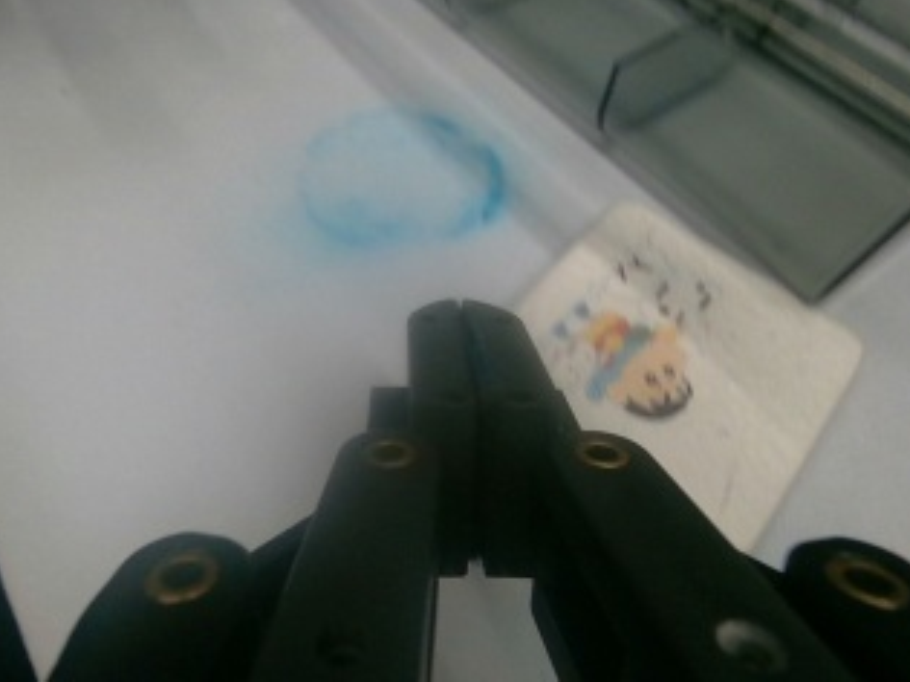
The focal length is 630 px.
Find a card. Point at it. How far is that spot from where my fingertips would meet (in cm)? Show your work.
Where the fingertips would meet: pixel (458, 371), depth ≈ 11.2 cm
Card: pixel (697, 365), depth ≈ 12.3 cm
Ahead = object depth - fingertip depth = 12.3 - 11.2 = 1.1 cm
Right of the fingertips ≈ 4.8 cm
Down from the fingertips ≈ 0.0 cm
Distance = sqrt(ahead^2 + right^2 + down^2) = sqrt(1.1^2 + 4.8^2 + 0.0^2) = 4.9 cm
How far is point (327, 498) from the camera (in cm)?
6.5
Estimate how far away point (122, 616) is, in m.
0.052
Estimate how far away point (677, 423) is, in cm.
11.8
